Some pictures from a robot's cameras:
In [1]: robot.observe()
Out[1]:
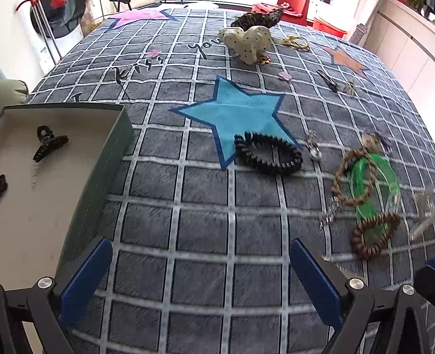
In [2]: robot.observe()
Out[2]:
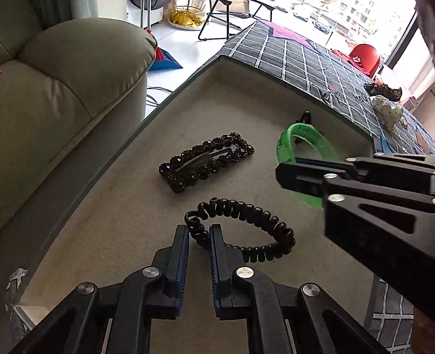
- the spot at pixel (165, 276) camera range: 0.073 metres
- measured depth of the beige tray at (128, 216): 0.133 metres
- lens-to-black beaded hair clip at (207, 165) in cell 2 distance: 0.160 metres
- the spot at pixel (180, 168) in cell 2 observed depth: 0.157 metres
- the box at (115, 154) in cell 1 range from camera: 0.163 metres
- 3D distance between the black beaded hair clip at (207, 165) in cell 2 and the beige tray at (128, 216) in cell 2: 0.068 metres
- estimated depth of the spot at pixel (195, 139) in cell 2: 0.180 metres
